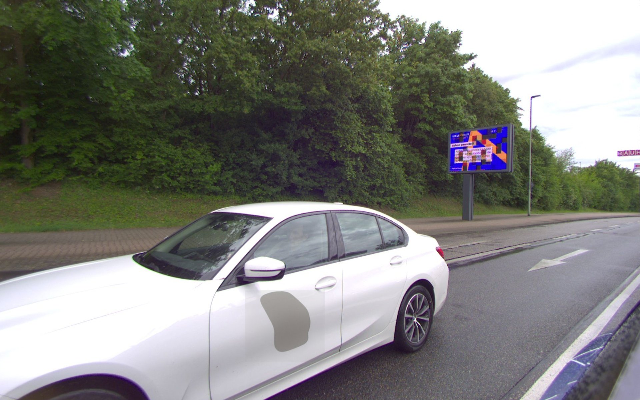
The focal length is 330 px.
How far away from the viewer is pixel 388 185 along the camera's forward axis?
2265 centimetres

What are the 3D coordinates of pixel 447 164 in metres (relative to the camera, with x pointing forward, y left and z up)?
(27.36, -10.88, 2.51)

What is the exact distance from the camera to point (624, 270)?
6976mm

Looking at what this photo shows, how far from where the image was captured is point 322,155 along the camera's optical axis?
18.5 metres

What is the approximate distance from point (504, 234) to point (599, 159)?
67.3 meters

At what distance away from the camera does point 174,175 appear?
16228mm

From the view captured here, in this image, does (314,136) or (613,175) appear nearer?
(314,136)

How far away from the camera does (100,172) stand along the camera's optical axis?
15.3m

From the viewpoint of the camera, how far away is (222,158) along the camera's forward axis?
17.2 m

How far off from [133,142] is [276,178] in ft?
22.8

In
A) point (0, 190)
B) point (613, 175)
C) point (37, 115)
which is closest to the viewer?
point (0, 190)

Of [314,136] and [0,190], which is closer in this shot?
[0,190]

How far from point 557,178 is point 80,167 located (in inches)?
2070

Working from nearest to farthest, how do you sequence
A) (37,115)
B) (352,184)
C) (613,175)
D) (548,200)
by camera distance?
(37,115) < (352,184) < (548,200) < (613,175)

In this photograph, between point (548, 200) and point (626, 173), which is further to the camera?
point (626, 173)

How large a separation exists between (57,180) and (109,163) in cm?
207

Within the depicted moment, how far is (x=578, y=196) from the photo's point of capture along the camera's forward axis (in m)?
49.4

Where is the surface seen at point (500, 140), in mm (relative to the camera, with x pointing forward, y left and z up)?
(19988, -11146, 3241)

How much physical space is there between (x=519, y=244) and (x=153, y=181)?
1472 cm

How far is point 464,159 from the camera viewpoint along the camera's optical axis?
21694mm

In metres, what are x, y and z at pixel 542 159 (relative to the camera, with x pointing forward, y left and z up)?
(38.89, -26.62, 4.17)

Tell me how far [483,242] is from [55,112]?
56.1ft

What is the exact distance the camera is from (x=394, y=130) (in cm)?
2442
